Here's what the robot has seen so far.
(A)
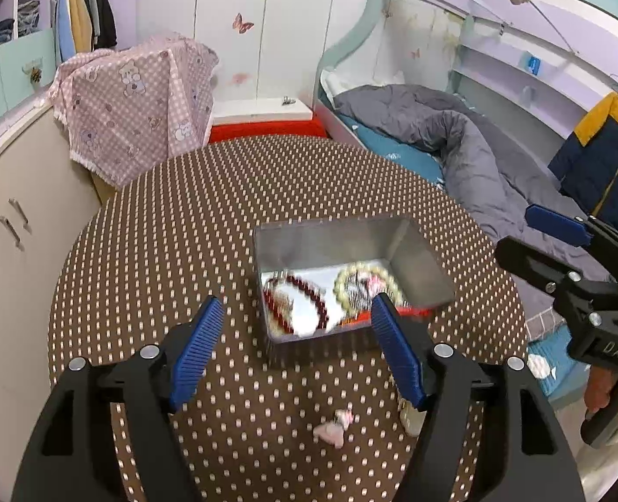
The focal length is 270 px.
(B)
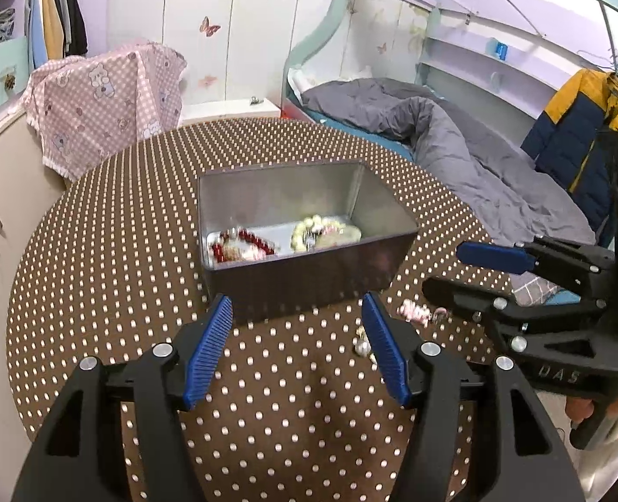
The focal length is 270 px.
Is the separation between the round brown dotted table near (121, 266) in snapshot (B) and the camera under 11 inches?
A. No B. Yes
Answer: B. Yes
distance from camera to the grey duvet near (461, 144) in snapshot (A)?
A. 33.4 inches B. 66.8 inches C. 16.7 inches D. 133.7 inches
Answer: A. 33.4 inches
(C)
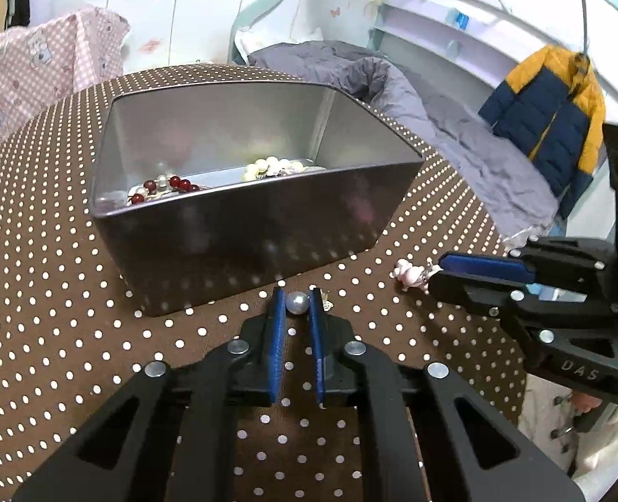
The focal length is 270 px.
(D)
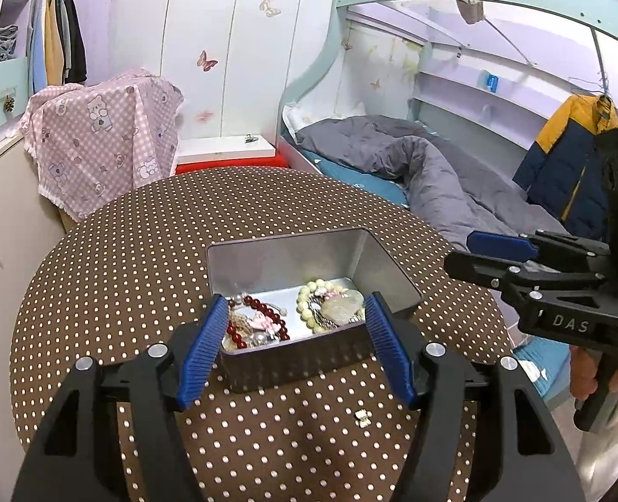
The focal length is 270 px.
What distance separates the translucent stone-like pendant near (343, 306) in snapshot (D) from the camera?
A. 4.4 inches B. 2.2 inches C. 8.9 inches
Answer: C. 8.9 inches
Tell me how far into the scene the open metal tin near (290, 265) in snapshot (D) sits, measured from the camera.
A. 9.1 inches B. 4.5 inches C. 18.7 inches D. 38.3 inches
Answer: A. 9.1 inches
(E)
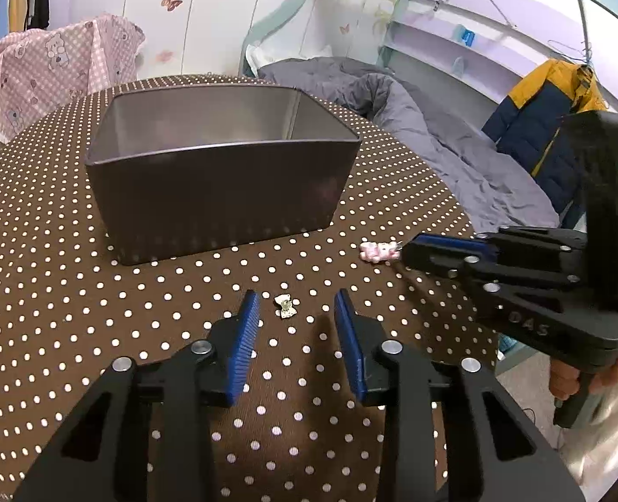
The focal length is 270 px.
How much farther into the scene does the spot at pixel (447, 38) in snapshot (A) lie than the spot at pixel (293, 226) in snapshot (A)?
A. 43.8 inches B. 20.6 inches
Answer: A. 43.8 inches
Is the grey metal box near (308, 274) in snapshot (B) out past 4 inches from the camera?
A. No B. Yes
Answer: B. Yes
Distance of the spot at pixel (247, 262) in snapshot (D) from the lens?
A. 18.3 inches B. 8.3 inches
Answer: B. 8.3 inches
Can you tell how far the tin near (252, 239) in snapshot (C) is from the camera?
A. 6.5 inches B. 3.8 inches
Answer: B. 3.8 inches
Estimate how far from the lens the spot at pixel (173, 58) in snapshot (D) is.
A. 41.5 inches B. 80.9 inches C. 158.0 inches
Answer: A. 41.5 inches
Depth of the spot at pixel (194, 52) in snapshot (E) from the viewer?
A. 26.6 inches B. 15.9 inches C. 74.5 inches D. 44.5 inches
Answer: D. 44.5 inches
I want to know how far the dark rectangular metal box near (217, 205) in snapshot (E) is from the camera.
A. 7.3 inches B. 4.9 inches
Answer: B. 4.9 inches
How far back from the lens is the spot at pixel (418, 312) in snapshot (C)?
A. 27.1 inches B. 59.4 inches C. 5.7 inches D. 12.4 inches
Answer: C. 5.7 inches
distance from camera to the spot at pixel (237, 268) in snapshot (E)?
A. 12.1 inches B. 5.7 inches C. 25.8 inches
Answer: B. 5.7 inches
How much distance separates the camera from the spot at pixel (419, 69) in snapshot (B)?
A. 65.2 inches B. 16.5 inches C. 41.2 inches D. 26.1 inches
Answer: A. 65.2 inches
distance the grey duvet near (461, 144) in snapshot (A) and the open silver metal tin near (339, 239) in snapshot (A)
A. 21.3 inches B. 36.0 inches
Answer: B. 36.0 inches
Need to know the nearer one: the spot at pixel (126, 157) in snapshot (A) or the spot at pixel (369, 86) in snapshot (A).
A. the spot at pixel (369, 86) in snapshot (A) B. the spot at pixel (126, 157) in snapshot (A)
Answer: B. the spot at pixel (126, 157) in snapshot (A)
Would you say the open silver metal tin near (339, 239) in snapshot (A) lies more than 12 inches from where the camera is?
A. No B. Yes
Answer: A. No
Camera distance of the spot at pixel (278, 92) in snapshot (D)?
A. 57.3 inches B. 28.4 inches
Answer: A. 57.3 inches
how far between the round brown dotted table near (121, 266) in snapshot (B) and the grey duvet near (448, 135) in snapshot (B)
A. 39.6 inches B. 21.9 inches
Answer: A. 39.6 inches
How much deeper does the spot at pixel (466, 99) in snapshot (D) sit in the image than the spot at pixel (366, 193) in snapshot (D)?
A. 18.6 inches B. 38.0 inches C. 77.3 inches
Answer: B. 38.0 inches
